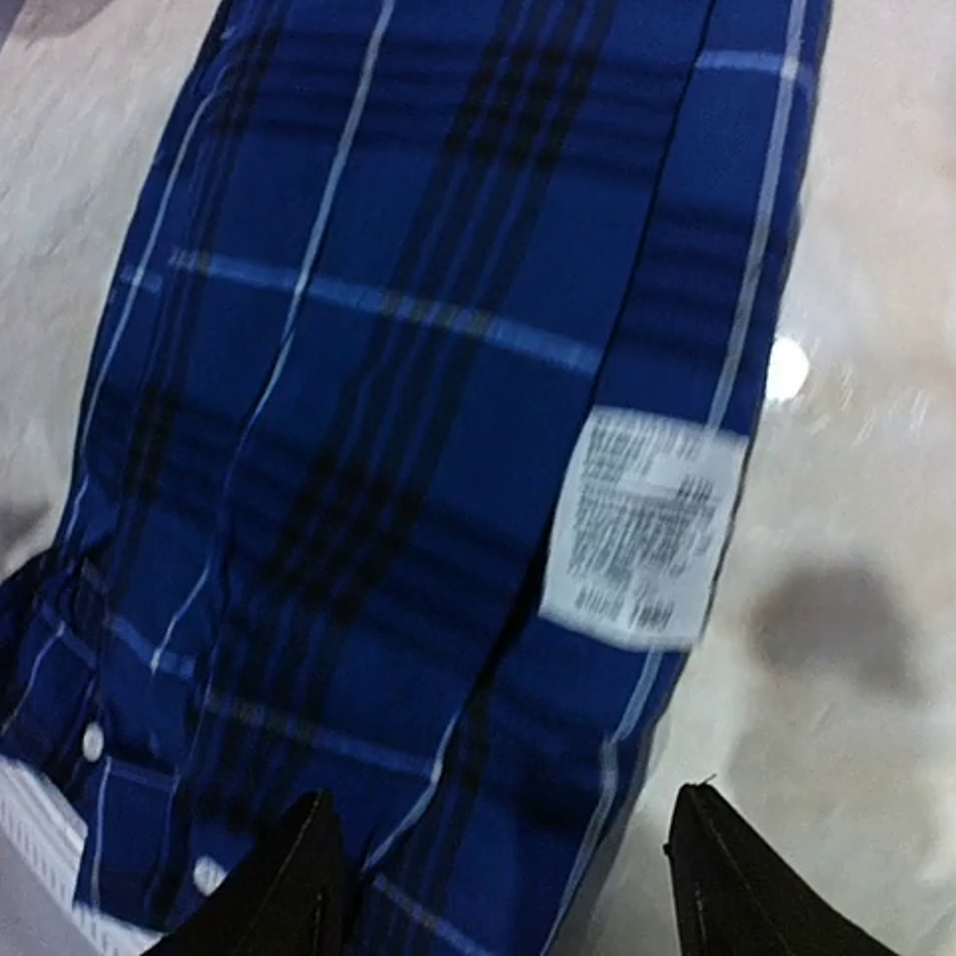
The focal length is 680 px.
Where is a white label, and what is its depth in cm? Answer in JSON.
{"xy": [643, 517], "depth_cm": 15.0}
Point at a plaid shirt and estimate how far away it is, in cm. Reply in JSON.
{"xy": [440, 228], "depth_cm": 16.9}
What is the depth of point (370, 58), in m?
0.176
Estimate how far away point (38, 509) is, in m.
0.300
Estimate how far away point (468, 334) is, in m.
0.164
